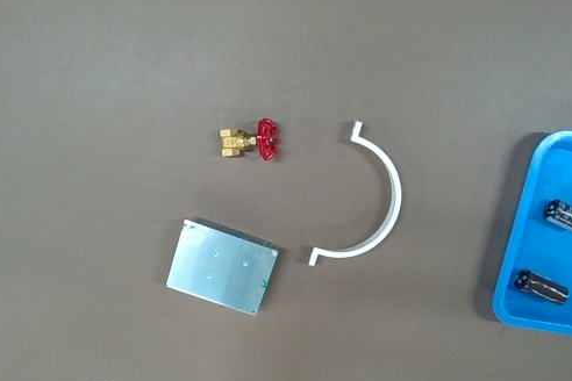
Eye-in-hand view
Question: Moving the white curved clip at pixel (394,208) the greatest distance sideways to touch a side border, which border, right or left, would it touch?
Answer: Left

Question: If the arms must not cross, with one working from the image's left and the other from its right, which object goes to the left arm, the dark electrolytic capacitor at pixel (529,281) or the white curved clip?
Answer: The white curved clip

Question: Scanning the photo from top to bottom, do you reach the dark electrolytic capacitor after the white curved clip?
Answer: Yes

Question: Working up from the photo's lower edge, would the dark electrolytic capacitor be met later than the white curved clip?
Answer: No

